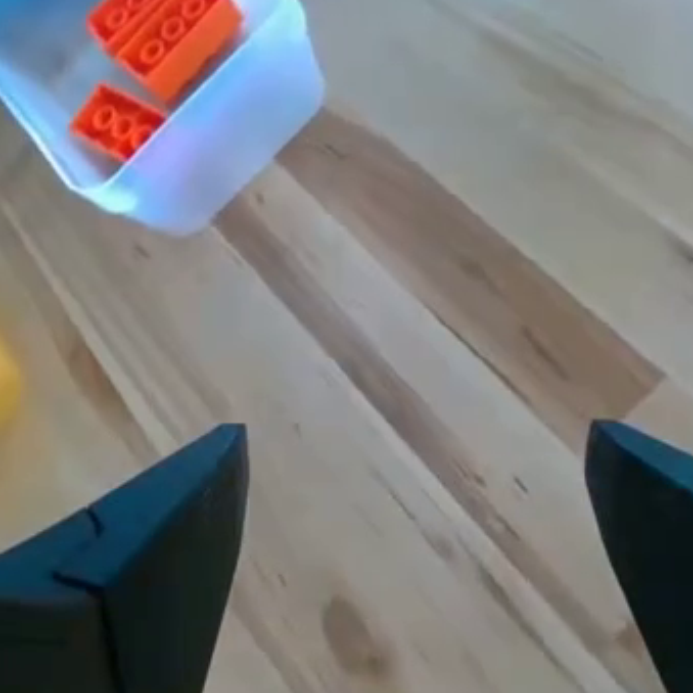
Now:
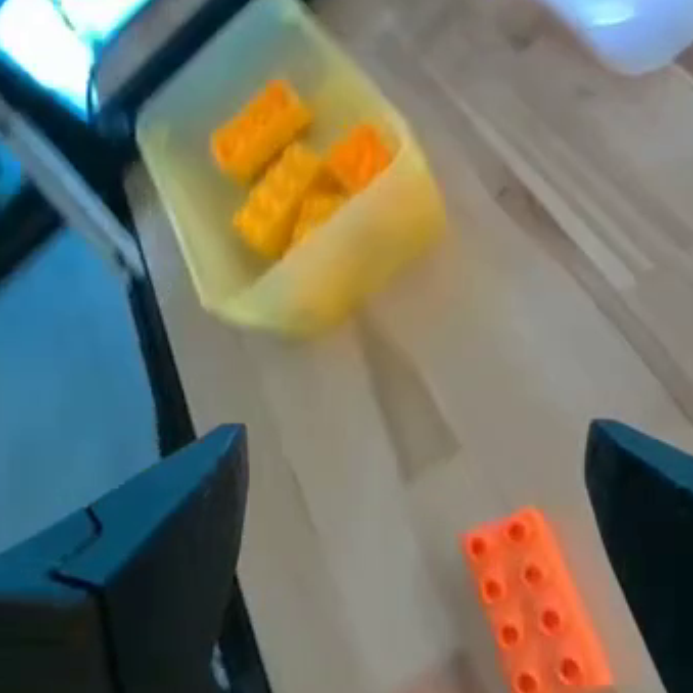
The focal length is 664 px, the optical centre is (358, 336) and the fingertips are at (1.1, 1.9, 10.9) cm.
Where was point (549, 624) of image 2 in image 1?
out of view
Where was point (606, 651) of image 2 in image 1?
out of view
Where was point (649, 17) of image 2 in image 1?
[160, 199]
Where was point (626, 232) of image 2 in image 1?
[173, 400]
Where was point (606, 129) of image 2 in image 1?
[159, 292]
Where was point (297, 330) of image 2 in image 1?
out of view
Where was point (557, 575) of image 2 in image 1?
out of view
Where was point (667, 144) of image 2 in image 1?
[206, 309]
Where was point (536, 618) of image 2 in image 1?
out of view
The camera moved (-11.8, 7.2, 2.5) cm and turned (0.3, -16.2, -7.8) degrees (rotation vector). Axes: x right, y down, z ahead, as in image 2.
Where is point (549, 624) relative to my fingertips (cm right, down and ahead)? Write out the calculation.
In image 1: out of view, so can't triangulate
Estimated depth ≈ 22.9 cm
Right of the camera = (x - centre x) · depth / focal length = (549 - 358) · 22.9 / 664 = 6.6 cm
Down from the camera = (y - centre y) · depth / focal length = (624 - 336) · 22.9 / 664 = 9.9 cm
Offset = (right, down, depth) - fingertips = (6.6, 9.9, 22.9) - (1.1, 1.9, 10.9) = (5.5, 8.0, 12.0) cm
If I closed now, would that point be between the fingertips? no
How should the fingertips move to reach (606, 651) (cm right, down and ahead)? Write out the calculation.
In image 1: out of view, so can't triangulate
Estimated depth ≈ 23.6 cm
Right of the camera = (x - centre x) · depth / focal length = (606 - 358) · 23.6 / 664 = 8.8 cm
Down from the camera = (y - centre y) · depth / focal length = (651 - 336) · 23.6 / 664 = 11.2 cm
Offset = (right, down, depth) - fingertips = (8.8, 11.2, 23.6) - (1.1, 1.9, 10.9) = (7.7, 9.3, 12.7) cm
If I closed now, would that point be between the fingertips? no
